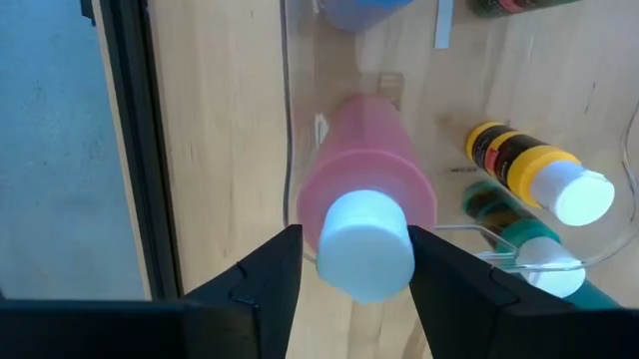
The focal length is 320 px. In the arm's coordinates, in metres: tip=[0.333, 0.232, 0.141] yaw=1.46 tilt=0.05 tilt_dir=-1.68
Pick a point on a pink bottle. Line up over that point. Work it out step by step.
Pink bottle: at (366, 195)
Where the gripper would land: (352, 238)
Gap right in the image ≈ 0.004 m
Gap up in the image ≈ 0.018 m
Image right, in the arm's axes = (cos(yaw), sin(yaw)) = (cos(1.46), sin(1.46)) = (0.111, 0.994)
Image up, in the arm's axes = (-sin(yaw), cos(yaw)) = (-0.994, 0.111)
Move = gap right × image right + gap up × image up = 0.004 × (0.111, 0.994) + 0.018 × (-0.994, 0.111) = (-0.017, 0.006) m
New position = tip + move = (0.333, 0.232) + (-0.017, 0.006) = (0.316, 0.238) m
Distance to move = √((-0.017)² + 0.006²) = 0.018 m
Lined up before the move (within 0.02 m)? 0.018 < 0.02, so yes
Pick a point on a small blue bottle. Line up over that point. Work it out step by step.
Small blue bottle: at (353, 18)
Where the gripper would land: (352, 238)
Gap right in the image ≈ 0.005 m
Gap up in the image ≈ 0.085 m
Image right, in the arm's axes = (cos(yaw), sin(yaw)) = (cos(1.46), sin(1.46)) = (0.111, 0.994)
Image up, in the arm's axes = (-sin(yaw), cos(yaw)) = (-0.994, 0.111)
Move = gap right × image right + gap up × image up = 0.005 × (0.111, 0.994) + 0.085 × (-0.994, 0.111) = (-0.084, 0.014) m
New position = tip + move = (0.333, 0.232) + (-0.084, 0.014) = (0.249, 0.246) m
Distance to move = √((-0.084)² + 0.014²) = 0.085 m
Lined up before the move (within 0.02 m)? 0.085 ≥ 0.02, so no
